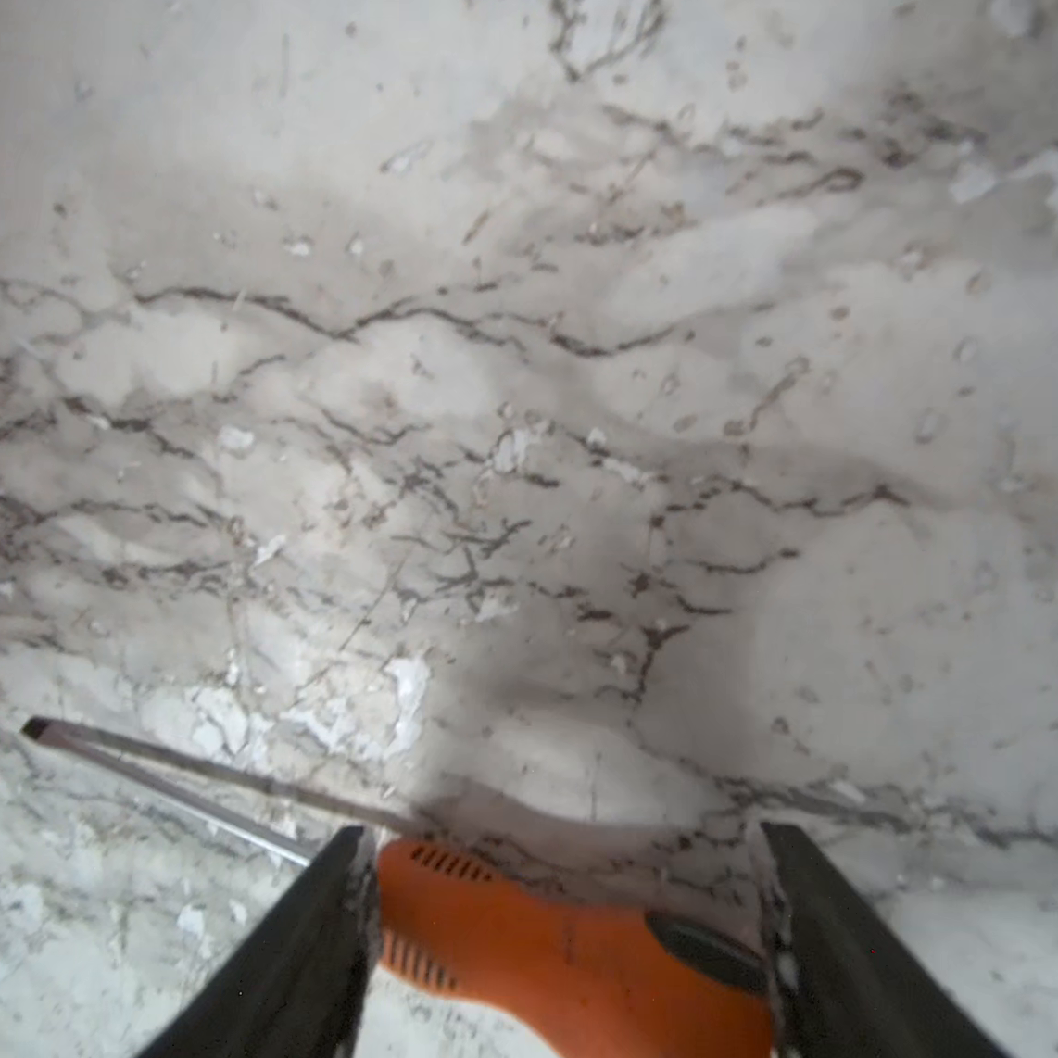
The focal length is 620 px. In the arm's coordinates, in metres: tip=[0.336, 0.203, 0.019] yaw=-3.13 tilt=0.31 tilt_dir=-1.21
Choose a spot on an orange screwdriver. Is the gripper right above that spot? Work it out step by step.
Orange screwdriver: at (636, 990)
Spot straight below the gripper: (560, 821)
Gap right in the picture ≈ 0.013 m
Gap up in the picture ≈ -0.008 m
Picture right, in the arm's axes = (cos(yaw), sin(yaw)) = (cos(-3.13), sin(-3.13)) = (-1.000, -0.012)
Picture up, in the arm's axes = (-sin(yaw), cos(yaw)) = (0.012, -1.000)
Move = gap right · picture right + gap up · picture up = 0.013 · (-1.000, -0.012) + (-0.008) · (0.012, -1.000) = (-0.013, 0.008) m
Target = tip + move = (0.336, 0.203) + (-0.013, 0.008) = (0.323, 0.211) m
Length of the move = √((-0.013)² + 0.008²) = 0.015 m
Lined up (within 0.02 m)? 0.015 < 0.02, so yes
